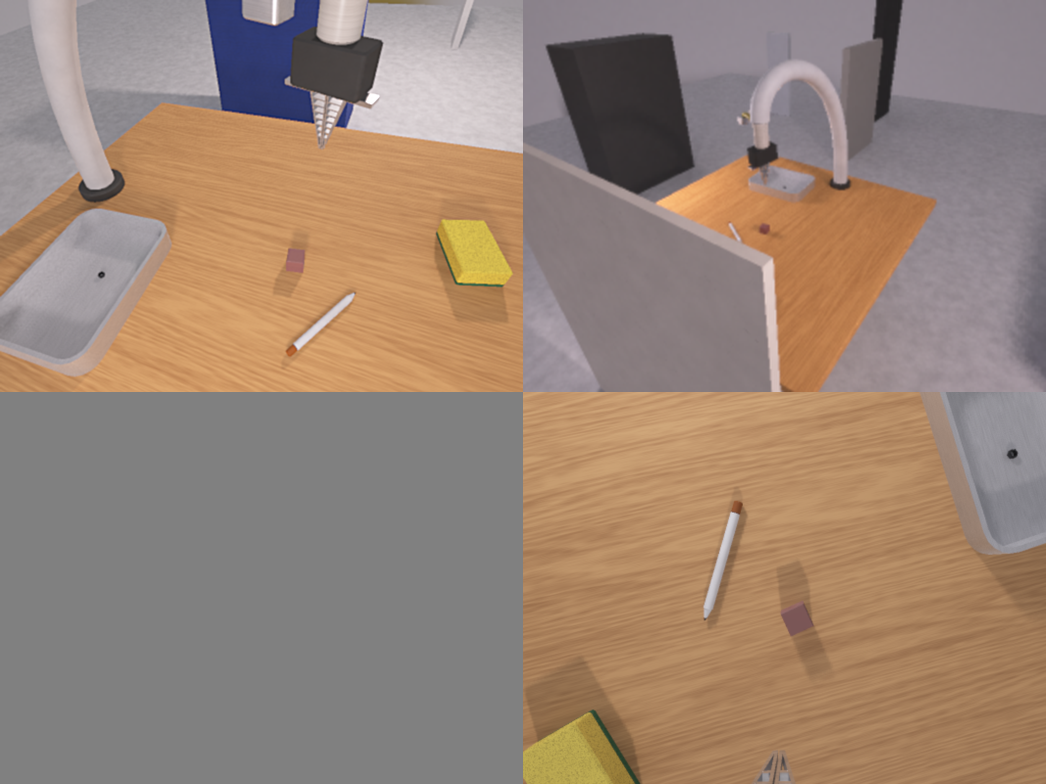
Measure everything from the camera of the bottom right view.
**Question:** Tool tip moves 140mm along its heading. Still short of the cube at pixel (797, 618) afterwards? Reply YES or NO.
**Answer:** YES

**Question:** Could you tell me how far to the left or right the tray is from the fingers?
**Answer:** That's 276mm to the right.

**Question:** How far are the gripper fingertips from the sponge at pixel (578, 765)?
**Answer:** The sponge at pixel (578, 765) is 286mm away.

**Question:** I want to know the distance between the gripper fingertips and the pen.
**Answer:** roughly 236mm

